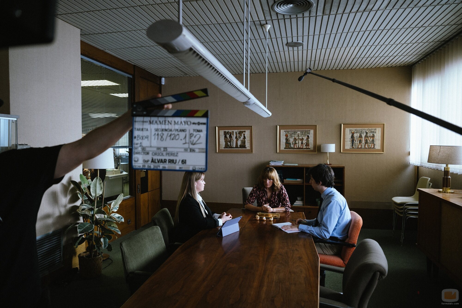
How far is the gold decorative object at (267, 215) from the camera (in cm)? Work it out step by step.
Opposite edges: (256, 214), (279, 216)
True size ≈ 28.3 cm
Size in pixels = sqrt((279 - 256)^2 + (216 - 214)^2) = 23 px
Focal length ≈ 280 px
Distance from the camera = focal length * true size / size in pixels = 280 * 28.3 / 23 = 344.5 cm
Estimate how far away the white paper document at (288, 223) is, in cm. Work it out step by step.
Opposite edges: (272, 224), (299, 231)
True size ≈ 29.8 cm
Size in pixels = sqrt((299 - 272)^2 + (231 - 224)^2) = 28 px
Distance from the camera = focal length * true size / size in pixels = 280 * 29.8 / 28 = 298.0 cm
